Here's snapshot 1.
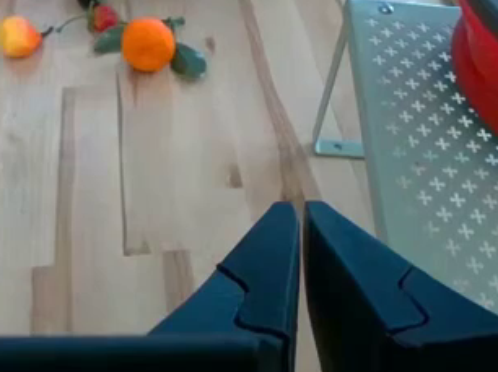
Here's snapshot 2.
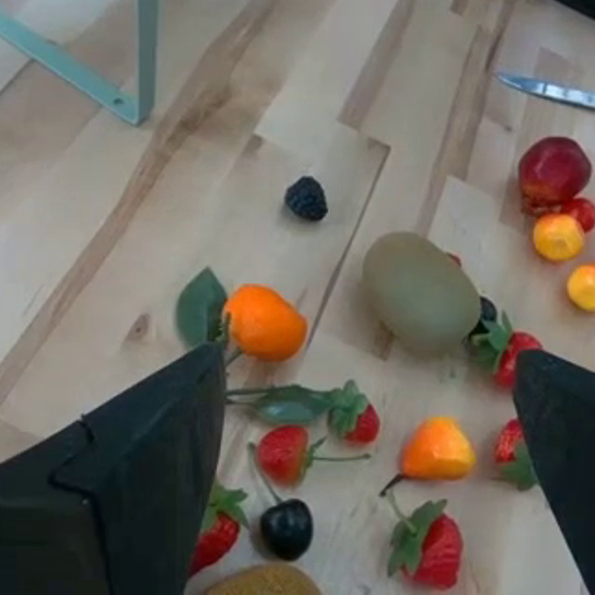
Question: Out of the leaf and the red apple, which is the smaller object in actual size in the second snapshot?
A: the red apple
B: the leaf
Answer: B

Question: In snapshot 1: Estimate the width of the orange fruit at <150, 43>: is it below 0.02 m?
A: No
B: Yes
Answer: A

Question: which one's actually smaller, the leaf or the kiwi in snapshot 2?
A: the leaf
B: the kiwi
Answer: A

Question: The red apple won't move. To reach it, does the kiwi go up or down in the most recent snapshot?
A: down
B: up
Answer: B

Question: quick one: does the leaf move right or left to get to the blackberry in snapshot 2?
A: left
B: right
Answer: B

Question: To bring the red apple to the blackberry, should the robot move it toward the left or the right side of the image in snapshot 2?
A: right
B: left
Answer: B

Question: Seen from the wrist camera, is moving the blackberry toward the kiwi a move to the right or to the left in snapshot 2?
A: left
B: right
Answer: B

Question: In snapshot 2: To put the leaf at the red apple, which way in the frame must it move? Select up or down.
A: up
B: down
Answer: A

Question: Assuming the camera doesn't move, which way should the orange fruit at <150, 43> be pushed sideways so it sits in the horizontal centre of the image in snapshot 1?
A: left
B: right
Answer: B

